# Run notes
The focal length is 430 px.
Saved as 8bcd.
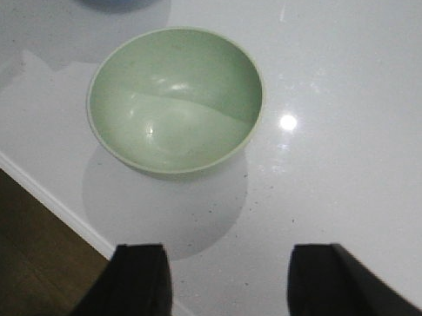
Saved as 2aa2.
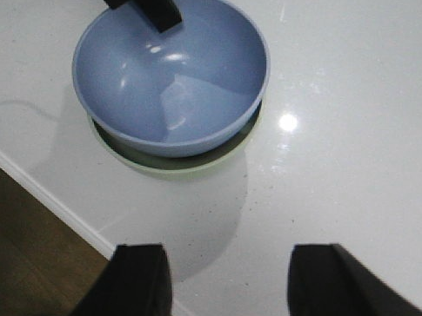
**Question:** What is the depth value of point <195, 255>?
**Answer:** ~0.329 m.

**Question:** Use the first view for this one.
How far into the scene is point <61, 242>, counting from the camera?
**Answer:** ~1.124 m.

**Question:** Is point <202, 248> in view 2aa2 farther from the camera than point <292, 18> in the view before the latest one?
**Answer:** Nope.

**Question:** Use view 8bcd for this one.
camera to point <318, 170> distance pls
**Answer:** ~0.359 m.

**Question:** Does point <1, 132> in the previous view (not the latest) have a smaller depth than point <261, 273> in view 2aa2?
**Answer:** Nope.

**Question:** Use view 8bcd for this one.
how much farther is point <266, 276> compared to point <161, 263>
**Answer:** ~0.213 m.

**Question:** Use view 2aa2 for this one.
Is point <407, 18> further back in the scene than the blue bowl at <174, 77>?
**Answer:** Yep.

